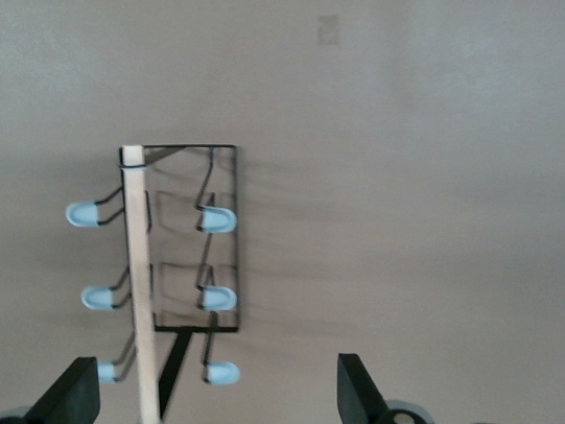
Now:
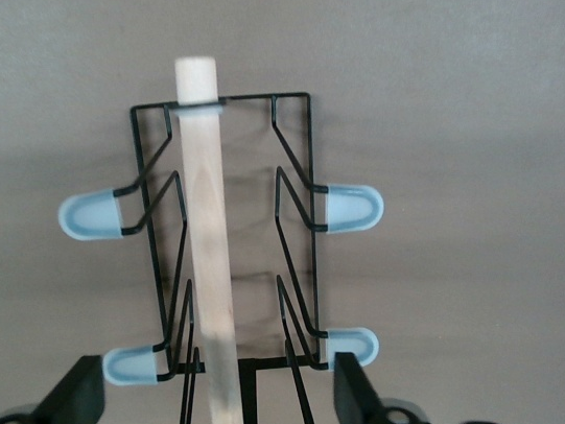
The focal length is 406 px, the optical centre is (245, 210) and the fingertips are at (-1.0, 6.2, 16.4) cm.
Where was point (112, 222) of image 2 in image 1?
[93, 218]
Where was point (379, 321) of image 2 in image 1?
[283, 305]
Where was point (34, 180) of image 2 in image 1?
[51, 184]
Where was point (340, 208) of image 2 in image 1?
[211, 218]
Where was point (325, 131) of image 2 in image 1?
[247, 171]
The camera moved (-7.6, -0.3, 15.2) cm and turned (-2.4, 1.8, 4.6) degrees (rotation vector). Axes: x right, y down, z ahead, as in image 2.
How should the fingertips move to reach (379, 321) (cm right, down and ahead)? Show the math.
In image 1: (283, 305)
Lens distortion: small
Corrected for the turn = (283, 305) rotated by (2.4, -1.8, -4.6) degrees = (277, 284)
Parallax in x = 277 - 379 = -102 px
Pixels from centre = 277 - 245 = 32 px
Depth = (focal length × move right - pixels from centre × move ahead) / parallax = (406 × (-7.6) - 32 × 15.2) / (-102) = (-3085.6 - 486.4) / (-102) = -3572 / (-102) = 35.0 cm
Right of the camera = (x - centre x) × depth / focal length = (379 - 245) × 35.0 / 406 = 11.6 cm
Down from the camera = (y - centre y) × depth / focal length = (321 - 210) × 35.0 / 406 = 9.6 cm
Offset = (right, down, depth) - fingertips = (11.6, 9.6, 35.0) - (-1.0, 6.2, 16.4) = (12.6, 3.4, 18.6) cm
Is that point where the fingertips would close? no
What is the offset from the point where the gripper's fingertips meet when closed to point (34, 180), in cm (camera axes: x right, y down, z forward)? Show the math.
In image 1: (51, 184)
Lens distortion: small
Corrected for the turn = (51, 184) rotated by (2.4, -1.8, -4.6) degrees = (32, 183)
Parallax in y = 183 - 180 = 3 px, too small to triangulate
Estimated depth ≈ 31.2 cm
Right of the camera = (x - centre x) × depth / focal length = (34 - 245) × 31.2 / 406 = -16.2 cm
Down from the camera = (y - centre y) × depth / focal length = (180 - 210) × 31.2 / 406 = -2.3 cm
Offset = (right, down, depth) - fingertips = (-16.2, -2.3, 31.2) - (-1.0, 6.2, 16.4) = (-15.2, -8.5, 14.8) cm
Is that point where the fingertips would close? no
